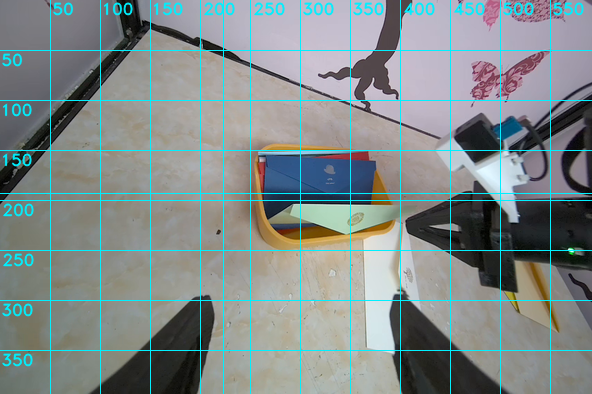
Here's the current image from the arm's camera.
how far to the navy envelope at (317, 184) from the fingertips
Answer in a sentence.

The fingertips are 281 millimeters from the navy envelope at (317, 184).

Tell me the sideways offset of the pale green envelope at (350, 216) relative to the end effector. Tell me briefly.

About 73 millimeters right, I think.

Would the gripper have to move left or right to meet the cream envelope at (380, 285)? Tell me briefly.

Right!

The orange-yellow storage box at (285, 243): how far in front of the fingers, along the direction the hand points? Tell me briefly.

Approx. 180 millimeters.

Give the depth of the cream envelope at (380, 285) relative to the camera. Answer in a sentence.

The camera is 397 millimeters from the cream envelope at (380, 285).

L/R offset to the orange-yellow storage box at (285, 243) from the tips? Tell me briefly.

Estimate: 14 millimeters left.

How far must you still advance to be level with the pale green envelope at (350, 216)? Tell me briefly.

Looks like 194 millimeters.

